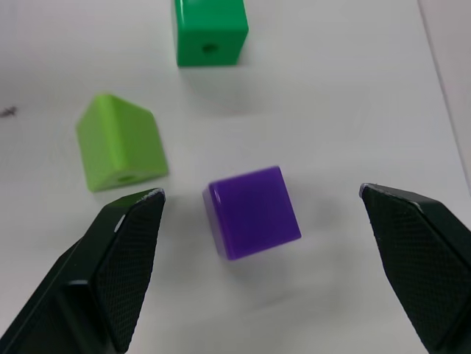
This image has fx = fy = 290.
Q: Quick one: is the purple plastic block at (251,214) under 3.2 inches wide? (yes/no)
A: Yes.
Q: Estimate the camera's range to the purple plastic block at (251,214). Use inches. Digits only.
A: 4
